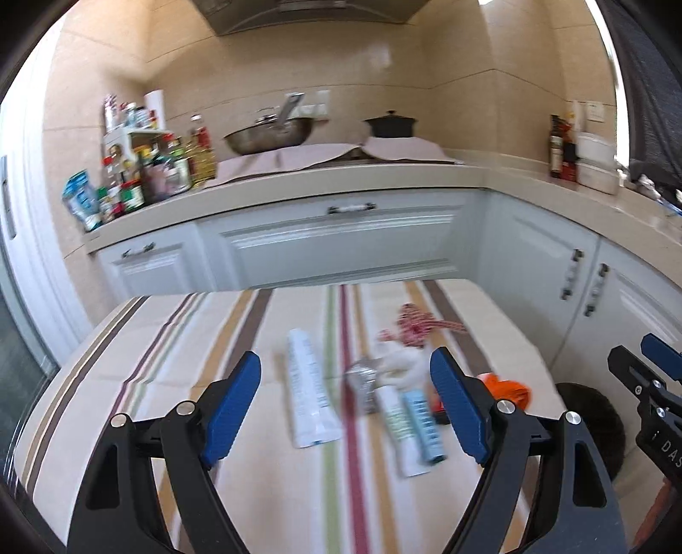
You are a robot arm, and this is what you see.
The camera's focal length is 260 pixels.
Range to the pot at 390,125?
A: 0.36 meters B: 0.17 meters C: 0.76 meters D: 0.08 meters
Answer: C
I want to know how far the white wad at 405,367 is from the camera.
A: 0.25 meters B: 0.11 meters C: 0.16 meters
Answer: A
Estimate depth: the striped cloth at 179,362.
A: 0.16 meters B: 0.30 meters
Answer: B
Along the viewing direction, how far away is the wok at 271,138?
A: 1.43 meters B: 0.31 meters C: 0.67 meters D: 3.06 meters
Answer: C
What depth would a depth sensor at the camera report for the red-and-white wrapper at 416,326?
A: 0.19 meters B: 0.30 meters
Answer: B
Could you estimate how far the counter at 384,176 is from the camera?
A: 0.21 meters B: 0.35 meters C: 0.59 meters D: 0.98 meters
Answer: C
